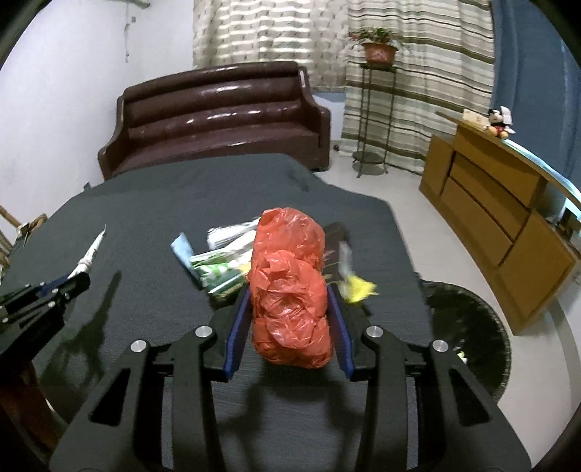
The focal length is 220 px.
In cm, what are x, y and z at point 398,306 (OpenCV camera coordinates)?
(10.0, 6.6, 18.5)

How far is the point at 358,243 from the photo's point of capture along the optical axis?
256 mm

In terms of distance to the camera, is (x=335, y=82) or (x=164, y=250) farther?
(x=335, y=82)

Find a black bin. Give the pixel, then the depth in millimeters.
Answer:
[468, 327], 287 millimeters

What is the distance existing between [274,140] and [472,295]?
1574 millimetres

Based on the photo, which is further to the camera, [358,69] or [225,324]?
[358,69]

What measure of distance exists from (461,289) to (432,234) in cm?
103.6

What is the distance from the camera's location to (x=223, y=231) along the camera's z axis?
0.24 meters

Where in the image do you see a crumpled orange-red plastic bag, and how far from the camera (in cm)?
(291, 280), 10.6 cm

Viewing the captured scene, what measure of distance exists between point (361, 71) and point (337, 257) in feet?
7.05

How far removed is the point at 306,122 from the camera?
5.736 feet

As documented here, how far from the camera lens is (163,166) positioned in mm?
516

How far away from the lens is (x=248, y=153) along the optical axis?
5.135 ft

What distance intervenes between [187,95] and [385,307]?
219.4 cm

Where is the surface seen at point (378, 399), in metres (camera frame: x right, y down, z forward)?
(0.023, 0.044, 0.045)

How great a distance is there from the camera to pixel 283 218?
136mm

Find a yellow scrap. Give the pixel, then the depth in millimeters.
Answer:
[358, 289], 166 millimeters

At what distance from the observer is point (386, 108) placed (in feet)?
5.19

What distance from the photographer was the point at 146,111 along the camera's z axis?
4.952 feet

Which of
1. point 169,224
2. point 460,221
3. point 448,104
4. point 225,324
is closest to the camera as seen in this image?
point 225,324
